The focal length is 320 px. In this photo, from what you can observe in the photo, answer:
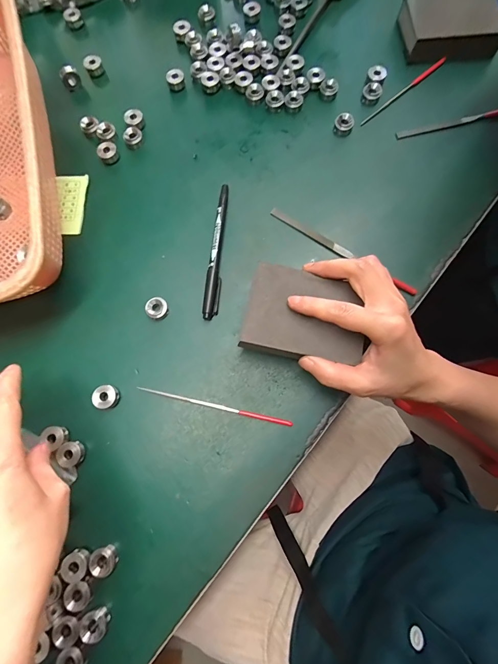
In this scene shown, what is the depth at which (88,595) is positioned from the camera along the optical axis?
0.237 meters

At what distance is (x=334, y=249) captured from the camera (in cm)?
30.3

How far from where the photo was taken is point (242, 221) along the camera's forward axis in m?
0.315

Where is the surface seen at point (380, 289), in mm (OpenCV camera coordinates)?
(98, -31, 235)

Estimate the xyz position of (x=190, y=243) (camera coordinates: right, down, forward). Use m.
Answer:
(-0.056, -0.086, 0.307)

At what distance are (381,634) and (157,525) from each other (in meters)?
0.173

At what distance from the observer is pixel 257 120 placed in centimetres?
34.4

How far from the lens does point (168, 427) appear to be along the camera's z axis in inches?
10.63

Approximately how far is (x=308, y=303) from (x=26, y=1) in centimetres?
49.9

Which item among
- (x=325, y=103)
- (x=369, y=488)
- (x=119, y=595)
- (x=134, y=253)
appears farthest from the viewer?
(x=369, y=488)

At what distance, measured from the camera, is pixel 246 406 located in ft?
0.894

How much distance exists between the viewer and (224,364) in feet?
0.931

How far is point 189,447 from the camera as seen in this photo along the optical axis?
26.6 cm

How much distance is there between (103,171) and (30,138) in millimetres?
97

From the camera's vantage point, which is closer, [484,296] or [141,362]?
[141,362]

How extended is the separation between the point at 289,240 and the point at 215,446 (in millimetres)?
203

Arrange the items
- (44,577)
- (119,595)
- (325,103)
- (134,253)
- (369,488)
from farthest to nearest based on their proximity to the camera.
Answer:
(369,488) > (325,103) > (134,253) > (119,595) > (44,577)

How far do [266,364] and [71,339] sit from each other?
0.181m

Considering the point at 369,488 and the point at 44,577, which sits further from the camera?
the point at 369,488

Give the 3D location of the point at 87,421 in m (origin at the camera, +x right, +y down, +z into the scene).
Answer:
(-0.139, 0.077, 0.271)

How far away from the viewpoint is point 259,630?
16.15 inches

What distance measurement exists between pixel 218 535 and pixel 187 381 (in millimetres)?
125

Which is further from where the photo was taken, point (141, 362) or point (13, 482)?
point (141, 362)
